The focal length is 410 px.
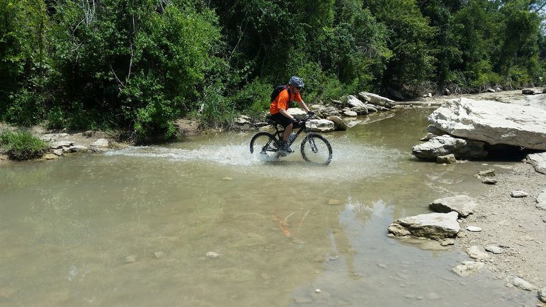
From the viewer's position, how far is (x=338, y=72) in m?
25.0

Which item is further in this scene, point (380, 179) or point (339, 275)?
point (380, 179)

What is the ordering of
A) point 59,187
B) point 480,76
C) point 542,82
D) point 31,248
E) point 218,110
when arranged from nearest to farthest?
point 31,248
point 59,187
point 218,110
point 480,76
point 542,82

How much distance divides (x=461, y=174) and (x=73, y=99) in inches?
454

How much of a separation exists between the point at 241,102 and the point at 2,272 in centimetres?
1329

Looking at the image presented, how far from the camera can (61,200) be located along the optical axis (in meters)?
7.14

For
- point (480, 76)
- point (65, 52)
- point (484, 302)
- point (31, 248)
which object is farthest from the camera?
point (480, 76)

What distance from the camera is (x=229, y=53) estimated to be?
18.3m

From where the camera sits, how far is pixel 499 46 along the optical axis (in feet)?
138

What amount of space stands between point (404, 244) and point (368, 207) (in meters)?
1.49

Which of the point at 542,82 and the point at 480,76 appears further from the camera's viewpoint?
the point at 542,82

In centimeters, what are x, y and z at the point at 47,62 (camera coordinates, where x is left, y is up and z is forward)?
(688, 278, 1242)

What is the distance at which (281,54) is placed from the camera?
19.3 metres

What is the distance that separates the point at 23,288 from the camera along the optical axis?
4.15 meters

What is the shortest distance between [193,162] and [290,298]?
6.54 metres

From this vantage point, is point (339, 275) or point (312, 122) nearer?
point (339, 275)

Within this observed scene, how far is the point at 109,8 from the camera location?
40.2 feet

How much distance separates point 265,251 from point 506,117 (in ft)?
26.1

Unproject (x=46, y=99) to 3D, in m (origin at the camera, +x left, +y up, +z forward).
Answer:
(7.09, 1.67, 12.73)

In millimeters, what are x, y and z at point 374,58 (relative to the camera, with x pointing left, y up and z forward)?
(-6544, 6148, 26312)

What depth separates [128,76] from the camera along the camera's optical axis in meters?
12.1

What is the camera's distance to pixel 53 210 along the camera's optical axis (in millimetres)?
6605

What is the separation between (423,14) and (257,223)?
33689 mm
